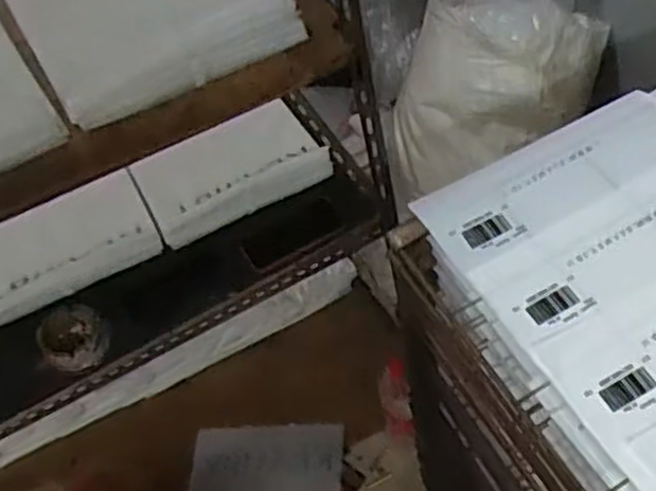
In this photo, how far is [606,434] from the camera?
56.2cm

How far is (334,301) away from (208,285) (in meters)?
0.459

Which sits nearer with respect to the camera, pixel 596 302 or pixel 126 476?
pixel 596 302

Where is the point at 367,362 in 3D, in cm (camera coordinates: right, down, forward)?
(9.3, 25.4, 160.8)

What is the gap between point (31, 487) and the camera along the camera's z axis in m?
1.463

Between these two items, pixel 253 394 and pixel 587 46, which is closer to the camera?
pixel 587 46

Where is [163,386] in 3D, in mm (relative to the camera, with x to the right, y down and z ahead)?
(-315, 281, 1530)

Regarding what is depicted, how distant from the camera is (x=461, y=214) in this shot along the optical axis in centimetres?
70.8

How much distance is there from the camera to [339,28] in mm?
993

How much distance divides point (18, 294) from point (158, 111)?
1.568 ft

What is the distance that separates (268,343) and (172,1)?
0.794 meters

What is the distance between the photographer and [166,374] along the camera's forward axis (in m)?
1.511

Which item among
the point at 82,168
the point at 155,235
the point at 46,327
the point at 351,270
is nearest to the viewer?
the point at 82,168

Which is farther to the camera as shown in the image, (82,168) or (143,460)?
(143,460)

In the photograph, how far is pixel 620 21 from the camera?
1460 mm

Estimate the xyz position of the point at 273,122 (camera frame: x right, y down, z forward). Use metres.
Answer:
(-0.090, -0.224, 1.372)

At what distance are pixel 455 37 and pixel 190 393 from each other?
35.03 inches

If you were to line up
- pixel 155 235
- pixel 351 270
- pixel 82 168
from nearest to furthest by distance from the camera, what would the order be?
pixel 82 168, pixel 155 235, pixel 351 270

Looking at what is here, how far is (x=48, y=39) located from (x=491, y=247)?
0.679 meters

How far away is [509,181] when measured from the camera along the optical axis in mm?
724

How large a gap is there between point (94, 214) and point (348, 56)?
0.511 metres

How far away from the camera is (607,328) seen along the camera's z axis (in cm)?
61.4

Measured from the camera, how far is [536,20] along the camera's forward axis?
130.8 cm
